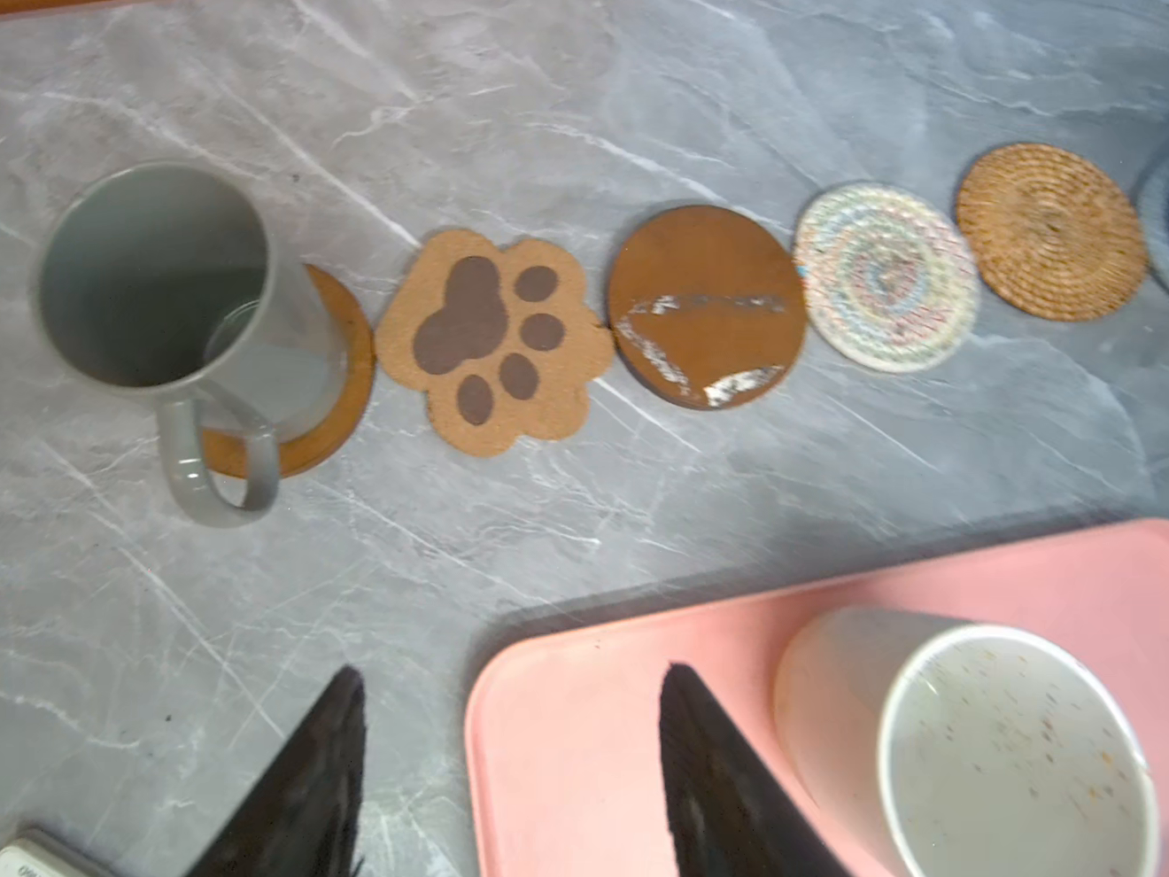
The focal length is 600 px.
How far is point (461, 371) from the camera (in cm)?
31.6
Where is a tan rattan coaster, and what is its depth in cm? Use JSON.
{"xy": [1046, 219], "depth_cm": 35.0}
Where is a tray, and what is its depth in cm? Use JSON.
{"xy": [1129, 591], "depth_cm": 29.7}
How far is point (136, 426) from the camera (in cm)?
31.2
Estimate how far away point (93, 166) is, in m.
0.350
